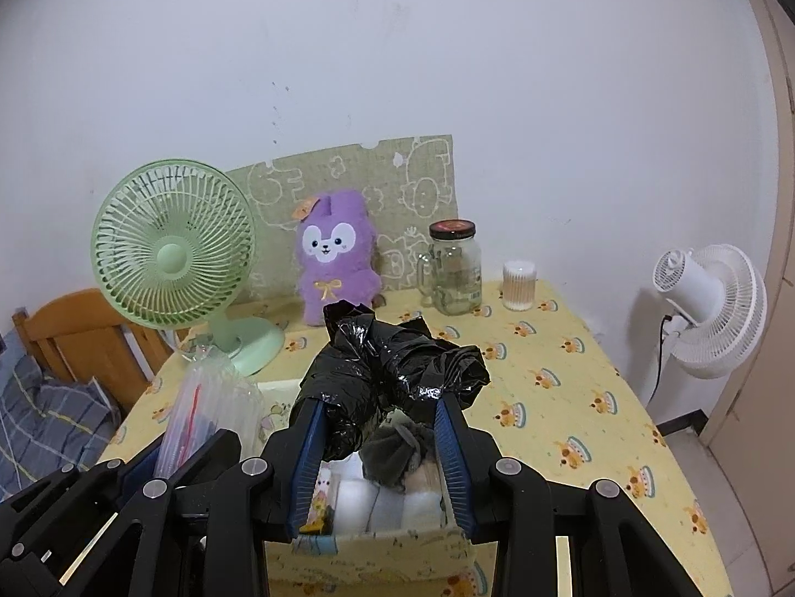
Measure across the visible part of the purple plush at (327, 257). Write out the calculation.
Real size ≈ 11.9 cm
Edge pixels: (299, 261), (371, 253)
Size in pixels = √((371 − 299)² + (261 − 253)²) = 72 px
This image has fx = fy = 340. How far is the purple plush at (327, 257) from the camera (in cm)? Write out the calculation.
Distance from the camera = focal length × real size ÷ size in pixels = 340 × 11.9 ÷ 72 = 56.2 cm
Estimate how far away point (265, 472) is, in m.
0.073
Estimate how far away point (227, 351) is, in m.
0.483
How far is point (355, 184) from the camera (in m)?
0.551
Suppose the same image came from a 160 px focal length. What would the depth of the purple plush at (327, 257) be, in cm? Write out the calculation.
Distance from the camera = focal length × real size ÷ size in pixels = 160 × 11.9 ÷ 72 = 26.4 cm
